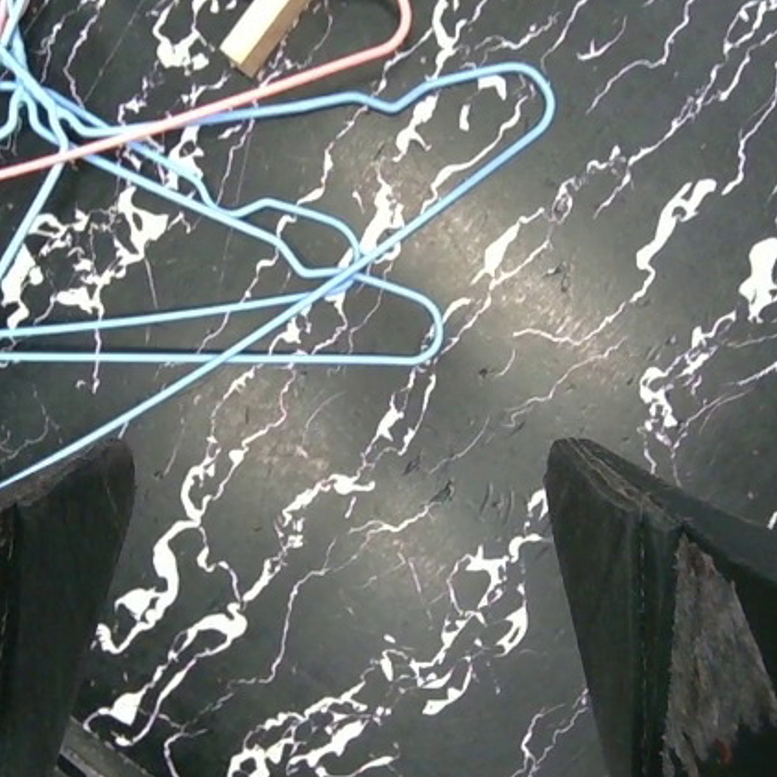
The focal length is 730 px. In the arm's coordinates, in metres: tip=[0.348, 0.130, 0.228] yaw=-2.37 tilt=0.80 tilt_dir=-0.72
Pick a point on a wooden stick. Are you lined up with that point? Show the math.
Wooden stick: at (277, 6)
Where the gripper would land, going straight down: (383, 366)
Gap right in the picture ≈ -0.047 m
Gap up in the picture ≈ 0.161 m
Picture right, in the arm's axes = (cos(yaw), sin(yaw)) = (cos(-2.37), sin(-2.37)) = (-0.717, -0.697)
Picture up, in the arm's axes = (-sin(yaw), cos(yaw)) = (0.697, -0.717)
Move = gap right * picture right + gap up * picture up = -0.047 * (-0.717, -0.697) + 0.161 * (0.697, -0.717) = (0.146, -0.083) m
Goal = tip + move = (0.348, 0.130) + (0.146, -0.083) = (0.494, 0.047) m
Length of the move = sqrt(0.146^2 + (-0.083)^2) = 0.168 m
Lined up (within 0.02 m)? 0.168 >= 0.02, so no
